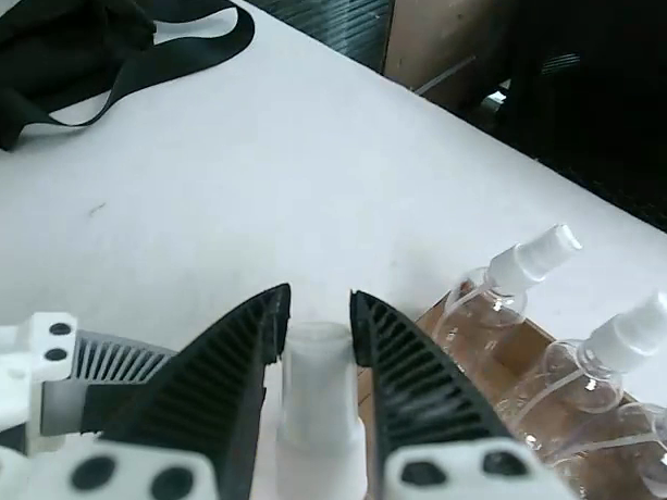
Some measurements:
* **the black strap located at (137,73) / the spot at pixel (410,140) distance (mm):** 334
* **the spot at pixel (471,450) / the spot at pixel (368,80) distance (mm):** 664
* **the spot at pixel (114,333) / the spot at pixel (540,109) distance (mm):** 567
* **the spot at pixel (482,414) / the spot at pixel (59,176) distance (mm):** 500
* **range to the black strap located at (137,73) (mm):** 581
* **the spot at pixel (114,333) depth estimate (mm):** 371
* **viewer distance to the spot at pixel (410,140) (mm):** 600
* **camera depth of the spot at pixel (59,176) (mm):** 484
